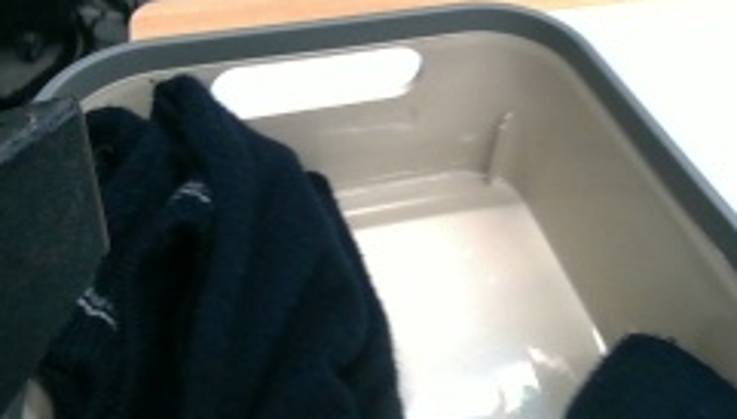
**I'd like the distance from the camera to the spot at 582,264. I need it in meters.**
0.261 m

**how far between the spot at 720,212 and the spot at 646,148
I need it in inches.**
1.4 in

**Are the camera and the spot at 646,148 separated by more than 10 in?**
nope

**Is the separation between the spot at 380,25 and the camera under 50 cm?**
yep

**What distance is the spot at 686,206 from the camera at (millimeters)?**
200 mm

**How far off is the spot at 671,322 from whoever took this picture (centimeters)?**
21.4 cm

